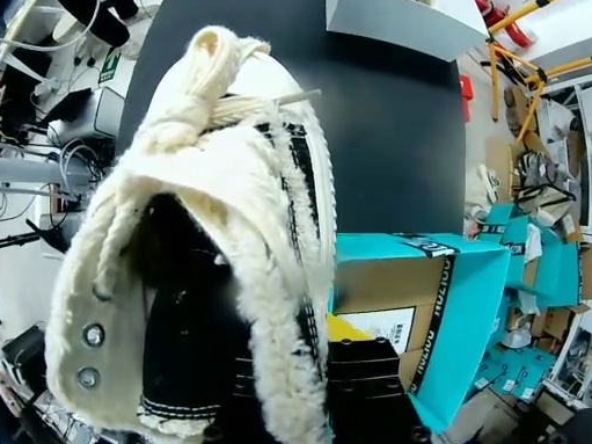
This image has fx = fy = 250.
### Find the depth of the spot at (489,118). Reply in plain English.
From the lens, the spot at (489,118) is about 1.210 meters away.

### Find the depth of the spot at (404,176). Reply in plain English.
From the viewpoint of this photo, the spot at (404,176) is 0.396 meters away.

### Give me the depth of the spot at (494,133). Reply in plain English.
The image puts the spot at (494,133) at a depth of 1.218 meters.

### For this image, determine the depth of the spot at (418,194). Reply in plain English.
The image puts the spot at (418,194) at a depth of 0.401 meters.

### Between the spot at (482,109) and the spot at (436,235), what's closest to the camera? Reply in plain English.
Of the two, the spot at (482,109) and the spot at (436,235), the one nearest the camera is the spot at (436,235).

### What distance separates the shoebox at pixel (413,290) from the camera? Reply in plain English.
In camera coordinates, the shoebox at pixel (413,290) has a depth of 0.413 meters.

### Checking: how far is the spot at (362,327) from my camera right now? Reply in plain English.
The image puts the spot at (362,327) at a depth of 0.414 meters.

